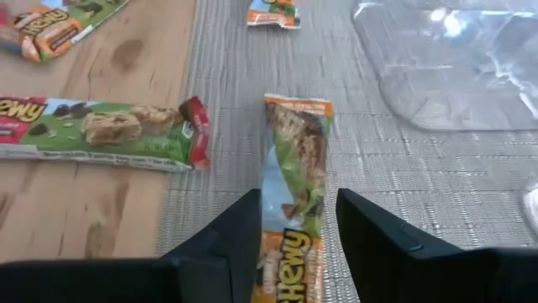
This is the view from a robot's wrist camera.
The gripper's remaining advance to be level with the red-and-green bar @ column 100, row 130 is 3 cm.
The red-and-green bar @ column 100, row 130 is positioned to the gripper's left.
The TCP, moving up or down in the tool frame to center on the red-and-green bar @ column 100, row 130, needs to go 2 cm up.
